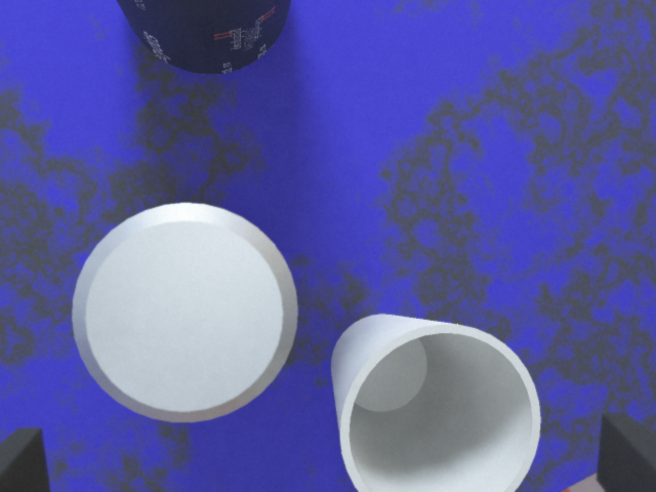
Is the cup located at (432, 407) farther from the camera than the can located at (185, 313), or is it the other way around? Answer in a sentence.
That would be the cup.
Not the pixel distance, the real one: how far is the cup located at (432, 407) from the spot at (426, 302)? Roughly is fine. Tell me briefly.
About 50 millimeters apart.
Depth to the spot at (246, 483), please. Roughly is fine. Answer in a sentence.
It's about 275 millimeters away.
